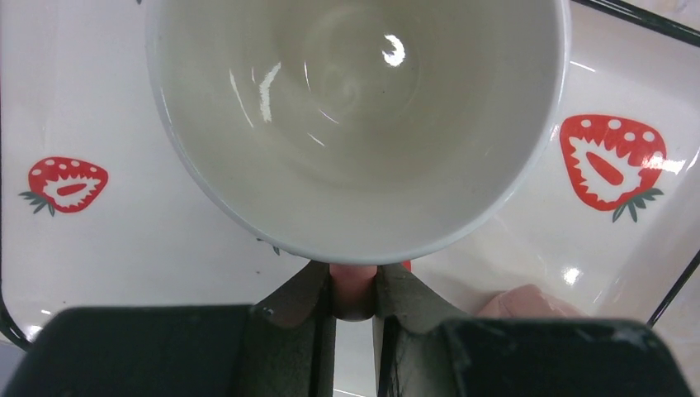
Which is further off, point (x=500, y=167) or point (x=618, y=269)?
point (x=618, y=269)
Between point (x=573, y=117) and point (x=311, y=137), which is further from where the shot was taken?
point (x=573, y=117)
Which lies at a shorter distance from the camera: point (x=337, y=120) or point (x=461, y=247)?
point (x=337, y=120)
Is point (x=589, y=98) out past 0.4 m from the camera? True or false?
False
